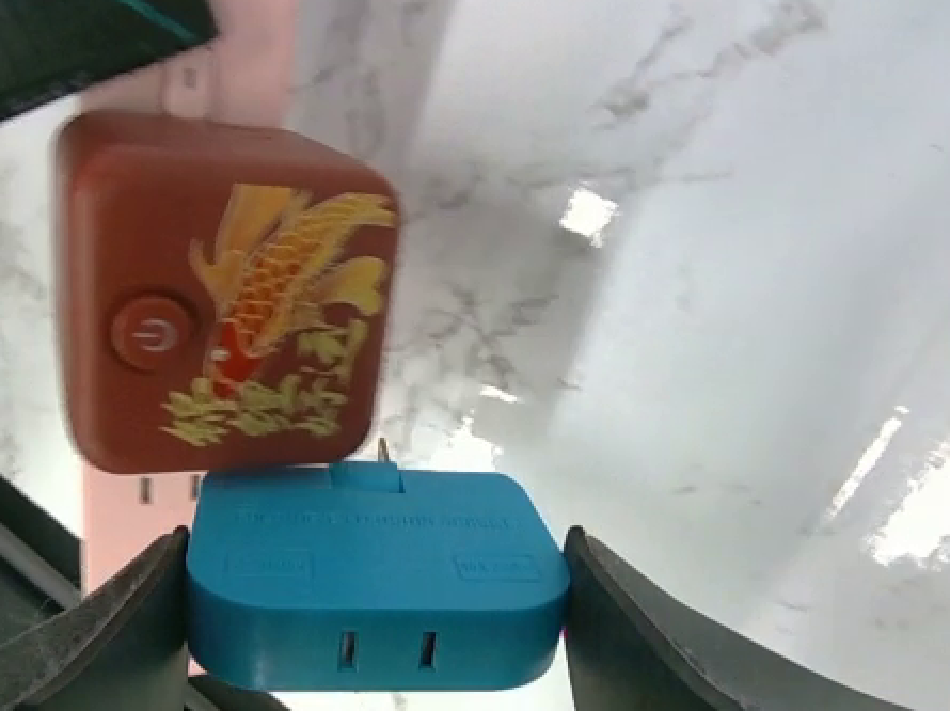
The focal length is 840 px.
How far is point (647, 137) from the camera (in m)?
0.192
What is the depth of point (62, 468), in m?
0.295
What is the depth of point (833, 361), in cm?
18.2
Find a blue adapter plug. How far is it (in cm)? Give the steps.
Pixel: (346, 575)
Edges: (188, 577), (566, 573)
Apparent size = √((566 − 188)² + (577 − 573)²) = 378 px
Real size ≈ 5.9 cm
Distance from the camera = focal length × real size ÷ apparent size = 840 × 5.9 ÷ 378 = 13.1 cm
